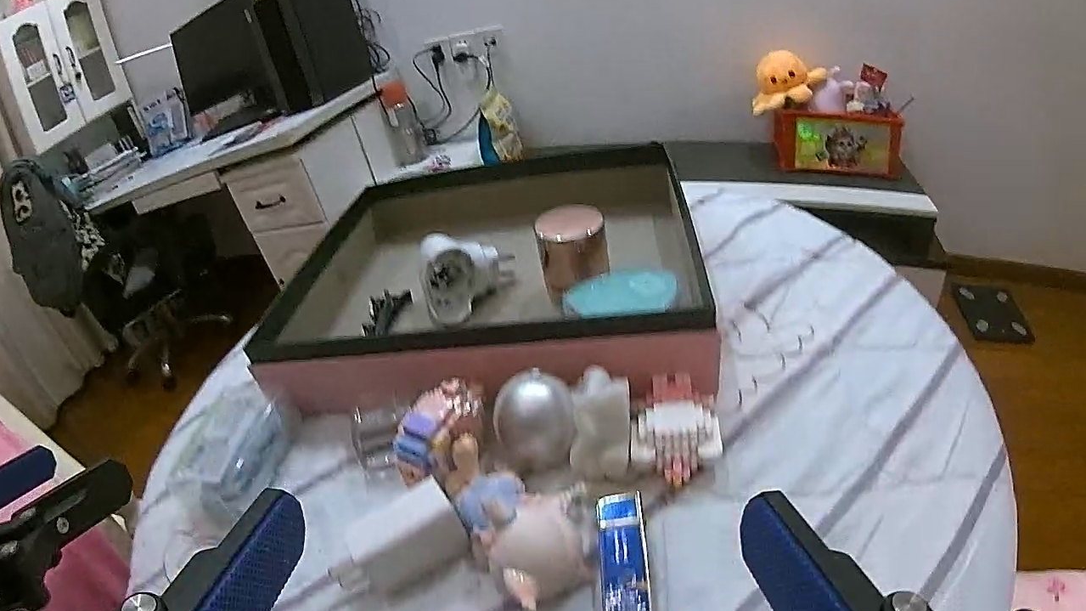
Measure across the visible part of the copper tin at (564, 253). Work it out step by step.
Physical span ≈ 4.4 cm
Edge pixels: (540, 259), (606, 245)
Apparent span = √((606 - 540)² + (259 - 245)²) = 67 px
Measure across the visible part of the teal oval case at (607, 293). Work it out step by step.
Physical span ≈ 6.6 cm
Edge pixels: (565, 296), (680, 289)
Apparent span = √((680 - 565)² + (296 - 289)²) = 115 px
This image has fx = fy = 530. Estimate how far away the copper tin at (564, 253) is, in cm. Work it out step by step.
Depth = focal length × physical span / apparent span = 530 × 4.4 / 67 = 34.8 cm
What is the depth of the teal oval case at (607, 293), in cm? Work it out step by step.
Depth = focal length × physical span / apparent span = 530 × 6.6 / 115 = 30.4 cm
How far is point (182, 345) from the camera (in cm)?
191.1
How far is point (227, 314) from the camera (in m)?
1.868
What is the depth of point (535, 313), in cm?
35.2
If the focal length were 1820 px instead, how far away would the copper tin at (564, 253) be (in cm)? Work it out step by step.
Depth = focal length × physical span / apparent span = 1820 × 4.4 / 67 = 119.5 cm
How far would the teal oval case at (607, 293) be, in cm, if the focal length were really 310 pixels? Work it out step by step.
Depth = focal length × physical span / apparent span = 310 × 6.6 / 115 = 17.8 cm
